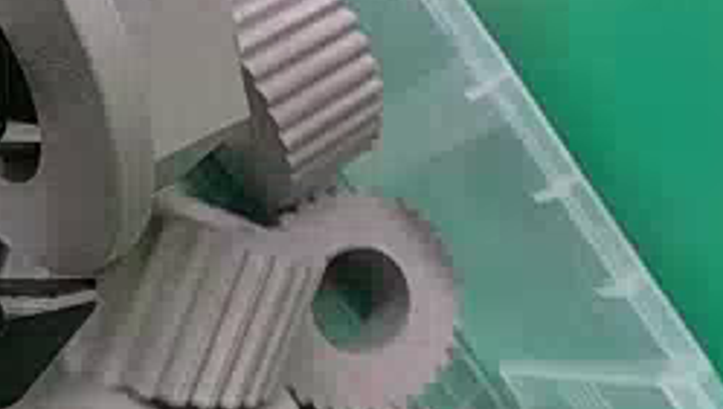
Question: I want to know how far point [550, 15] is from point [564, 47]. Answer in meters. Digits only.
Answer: 0.024

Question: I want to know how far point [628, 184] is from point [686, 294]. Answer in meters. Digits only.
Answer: 0.090

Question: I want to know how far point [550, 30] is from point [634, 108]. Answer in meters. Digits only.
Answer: 0.082

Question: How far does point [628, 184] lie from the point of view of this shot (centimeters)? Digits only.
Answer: 43.5

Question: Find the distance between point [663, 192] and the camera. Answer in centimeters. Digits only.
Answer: 44.1

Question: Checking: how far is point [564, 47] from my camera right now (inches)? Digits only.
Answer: 17.0

